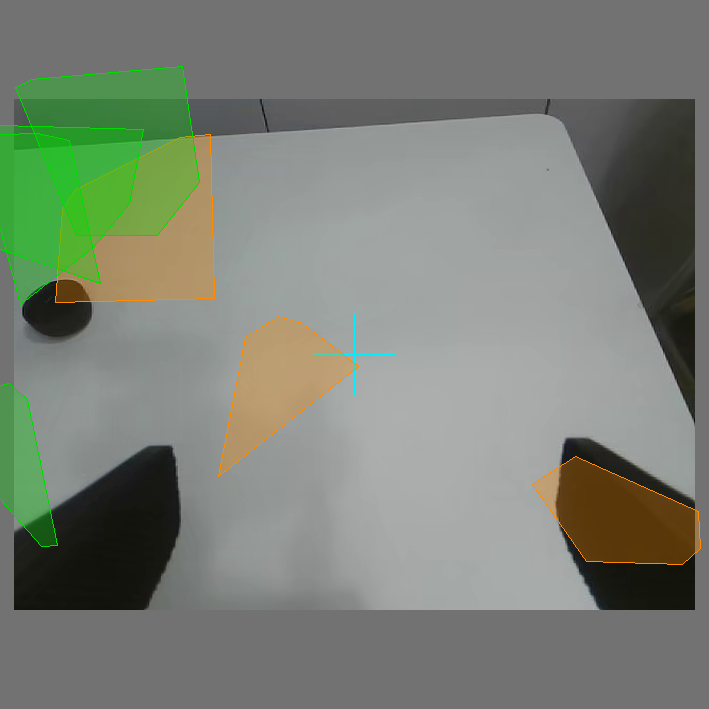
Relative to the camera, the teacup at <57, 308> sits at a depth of 47.0 centimetres.
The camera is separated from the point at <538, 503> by 38.0 centimetres.
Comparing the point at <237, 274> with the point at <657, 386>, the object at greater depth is the point at <237, 274>.
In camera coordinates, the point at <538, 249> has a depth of 51.2 centimetres.
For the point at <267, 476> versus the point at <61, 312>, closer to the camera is the point at <267, 476>.
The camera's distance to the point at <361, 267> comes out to 50.6 centimetres.
